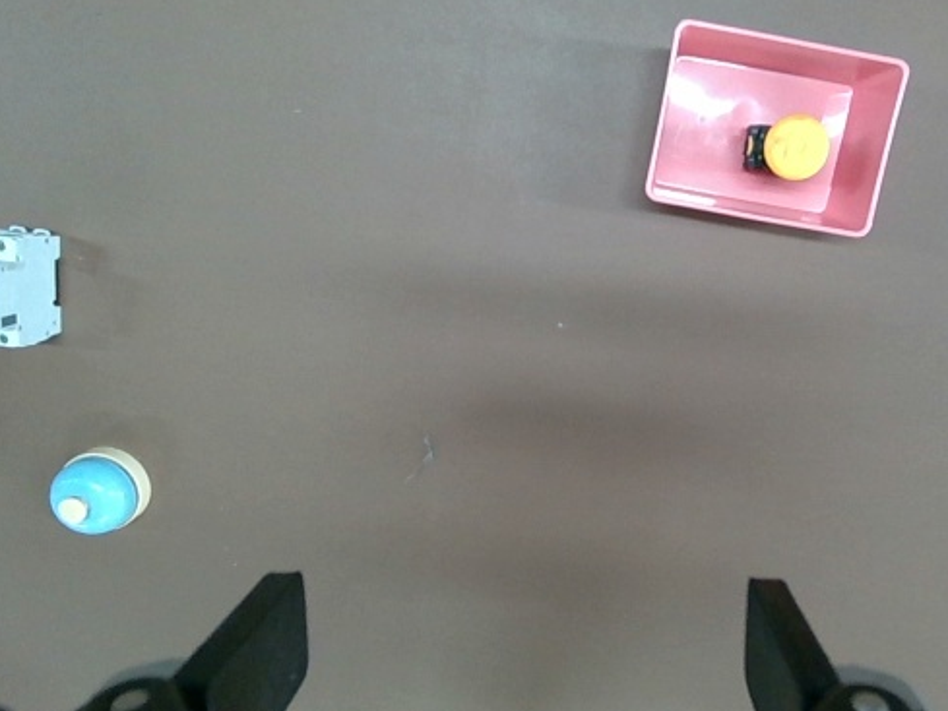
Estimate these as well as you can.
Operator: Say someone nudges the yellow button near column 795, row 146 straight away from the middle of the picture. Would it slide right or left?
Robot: Right.
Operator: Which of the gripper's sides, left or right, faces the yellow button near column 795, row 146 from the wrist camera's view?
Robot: Right.
